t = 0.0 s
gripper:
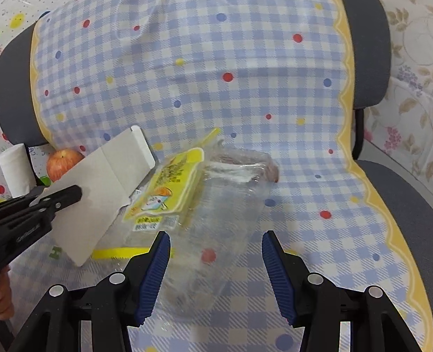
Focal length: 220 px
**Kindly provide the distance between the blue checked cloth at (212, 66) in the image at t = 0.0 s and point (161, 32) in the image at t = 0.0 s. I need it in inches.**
Approx. 3.8 inches

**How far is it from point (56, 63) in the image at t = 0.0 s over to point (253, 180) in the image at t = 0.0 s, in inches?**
Approx. 15.0 inches

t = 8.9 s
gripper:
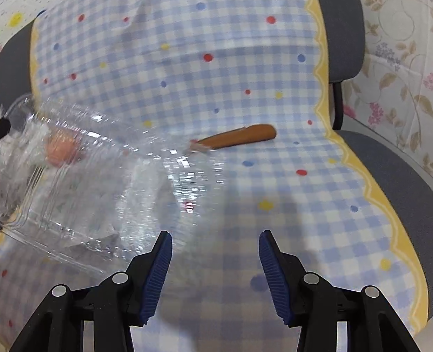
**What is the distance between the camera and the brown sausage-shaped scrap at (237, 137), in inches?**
Approx. 13.1 inches

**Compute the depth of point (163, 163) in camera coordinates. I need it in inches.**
Approx. 11.5 inches

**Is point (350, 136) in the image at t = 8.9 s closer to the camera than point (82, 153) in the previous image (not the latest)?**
Yes

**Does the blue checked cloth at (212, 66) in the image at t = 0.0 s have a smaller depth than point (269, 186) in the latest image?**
No

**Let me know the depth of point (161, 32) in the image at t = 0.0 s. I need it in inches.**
Approx. 10.3 inches

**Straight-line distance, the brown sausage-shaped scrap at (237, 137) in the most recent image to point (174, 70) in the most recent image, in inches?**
Approx. 6.2 inches

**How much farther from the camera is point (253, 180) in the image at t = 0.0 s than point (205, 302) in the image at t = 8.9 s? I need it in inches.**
3.8 inches

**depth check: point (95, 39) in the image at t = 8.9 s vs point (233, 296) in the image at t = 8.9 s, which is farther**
Point (95, 39) in the image at t = 8.9 s

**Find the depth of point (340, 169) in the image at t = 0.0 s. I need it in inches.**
Approx. 12.0 inches

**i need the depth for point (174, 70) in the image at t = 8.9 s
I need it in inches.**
Approx. 13.0 inches

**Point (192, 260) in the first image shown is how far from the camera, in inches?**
Approx. 7.2 inches

